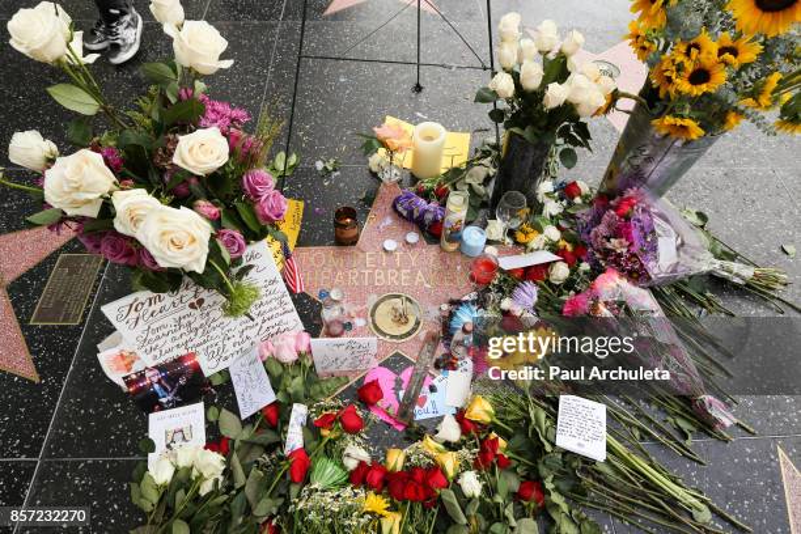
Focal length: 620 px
Question: As seen in the photo, which lies farther from the camera: the handwritten note at column 204, row 318 or the white pillar candle at column 428, row 149?
Answer: The white pillar candle.

Question: How far is the bronze plaque at column 67, row 289 located from the handwritten note at column 204, row 318? Measure in meters.
Answer: 0.58 m.

Question: I'm curious how wide the white pillar candle at column 428, row 149 is. Measure in meters.
Answer: 0.09 m.

Question: What is the length of the white pillar candle at column 428, row 149 at its widest or tallest, whichever is longer? Measure in meters.
Answer: 0.18 m.

